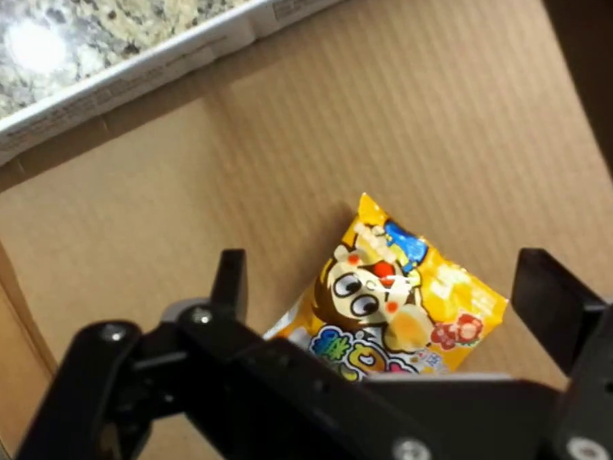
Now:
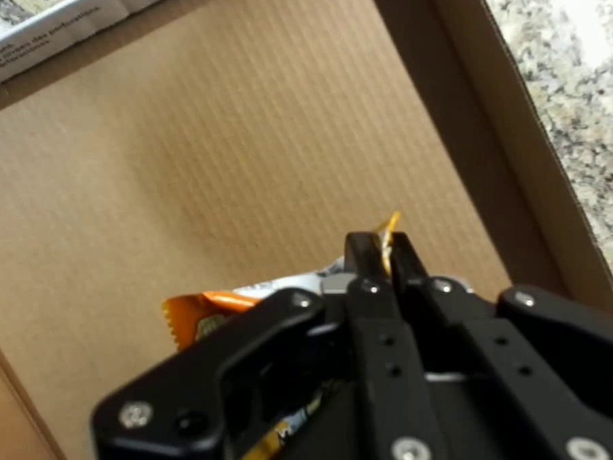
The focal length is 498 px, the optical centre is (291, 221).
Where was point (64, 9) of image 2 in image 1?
[189, 41]
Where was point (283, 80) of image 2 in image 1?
[431, 124]
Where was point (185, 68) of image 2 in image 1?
[314, 106]
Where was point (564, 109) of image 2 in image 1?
out of view
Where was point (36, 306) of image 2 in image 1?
hidden
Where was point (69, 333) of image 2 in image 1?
hidden
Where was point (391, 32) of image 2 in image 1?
[570, 71]
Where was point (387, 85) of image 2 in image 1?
[558, 135]
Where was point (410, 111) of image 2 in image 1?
[584, 168]
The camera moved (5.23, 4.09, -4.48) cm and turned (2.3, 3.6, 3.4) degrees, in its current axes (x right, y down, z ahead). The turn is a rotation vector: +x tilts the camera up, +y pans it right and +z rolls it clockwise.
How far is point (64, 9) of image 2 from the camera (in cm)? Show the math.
In image 1: (189, 41)
Lens distortion: small
Without the rotation = (189, 41) rotated by (-2.3, -3.6, -3.4) degrees = (148, 68)
Shift in x = 148 - 64 = 84 px
Pixels from centre = 148 - 291 = -143 px
Depth = (focal length * move right - pixels from centre * move ahead) / shift = (498 * 5.23 - (-143) * (-4.48)) / 84 = (2604.54 - 640.64) / 84 = 1963.9 / 84 = 23.4 cm
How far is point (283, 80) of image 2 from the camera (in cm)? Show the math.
In image 1: (431, 124)
Lens distortion: small
Without the rotation = (431, 124) rotated by (-2.3, -3.6, -3.4) degrees = (392, 139)
Shift in x = 392 - 283 = 109 px
Pixels from centre = 392 - 291 = 101 px
Depth = (focal length * move right - pixels from centre * move ahead) / shift = (498 * 5.23 - 101 * (-4.48)) / 109 = (2604.54 - (-452.48)) / 109 = 3057.02 / 109 = 28.0 cm
